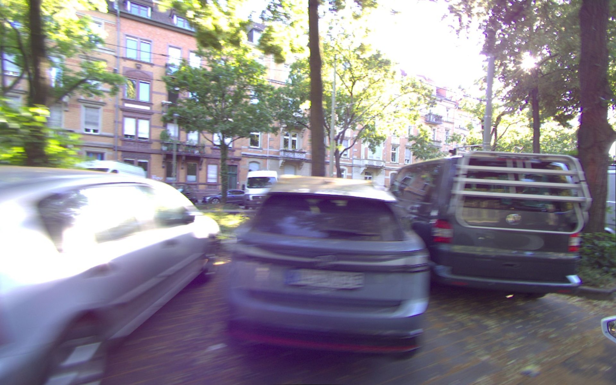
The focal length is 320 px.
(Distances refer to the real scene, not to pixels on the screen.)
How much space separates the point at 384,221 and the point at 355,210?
9.4 inches

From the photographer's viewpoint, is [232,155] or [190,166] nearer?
[232,155]

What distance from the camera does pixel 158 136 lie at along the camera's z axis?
29.4 metres

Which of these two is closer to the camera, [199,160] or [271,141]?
[199,160]

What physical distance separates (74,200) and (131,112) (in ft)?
102

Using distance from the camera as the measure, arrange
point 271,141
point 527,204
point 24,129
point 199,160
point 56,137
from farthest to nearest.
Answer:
point 271,141
point 199,160
point 56,137
point 24,129
point 527,204

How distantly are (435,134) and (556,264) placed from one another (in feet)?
169

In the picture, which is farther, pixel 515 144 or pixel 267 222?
pixel 515 144

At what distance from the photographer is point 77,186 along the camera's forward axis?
7.52 ft

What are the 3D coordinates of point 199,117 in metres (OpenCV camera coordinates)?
(-6.79, -4.52, 19.25)

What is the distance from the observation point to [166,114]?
707 inches

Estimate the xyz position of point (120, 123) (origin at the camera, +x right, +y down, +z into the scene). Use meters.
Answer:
(-17.01, -6.12, 28.31)

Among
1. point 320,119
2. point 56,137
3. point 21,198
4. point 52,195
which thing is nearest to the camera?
point 21,198

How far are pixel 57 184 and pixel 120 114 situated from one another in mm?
31066

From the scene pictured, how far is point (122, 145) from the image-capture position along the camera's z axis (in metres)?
28.4

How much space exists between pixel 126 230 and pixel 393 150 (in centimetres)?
4697

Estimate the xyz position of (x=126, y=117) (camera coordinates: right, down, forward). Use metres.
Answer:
(-16.68, -6.74, 28.64)

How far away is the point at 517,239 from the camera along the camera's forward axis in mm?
3876

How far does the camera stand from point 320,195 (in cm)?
261

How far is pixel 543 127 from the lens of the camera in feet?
122

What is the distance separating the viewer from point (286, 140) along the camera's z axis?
43130 millimetres

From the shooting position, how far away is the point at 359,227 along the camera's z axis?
234 cm

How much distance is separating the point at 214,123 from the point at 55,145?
54.0 ft
